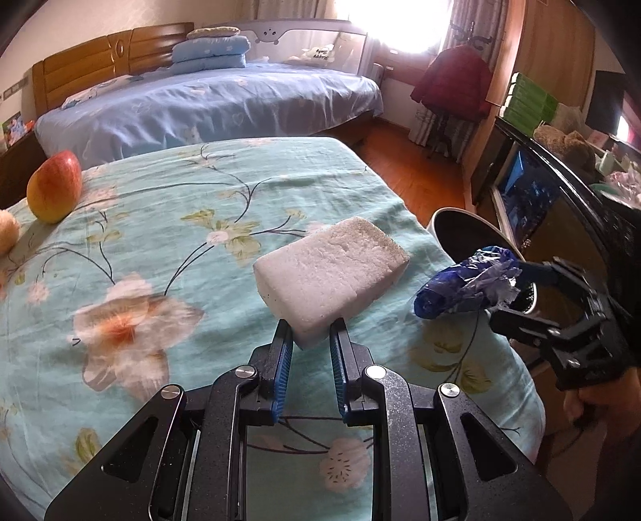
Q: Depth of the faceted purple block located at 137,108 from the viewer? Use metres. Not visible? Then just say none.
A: none
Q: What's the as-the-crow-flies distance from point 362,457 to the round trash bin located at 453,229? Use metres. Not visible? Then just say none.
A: 0.353 metres.
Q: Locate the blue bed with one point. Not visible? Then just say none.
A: 224,104
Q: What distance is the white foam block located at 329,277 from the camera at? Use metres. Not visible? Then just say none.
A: 0.119 metres.
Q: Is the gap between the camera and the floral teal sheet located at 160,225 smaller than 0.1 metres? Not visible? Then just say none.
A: No.
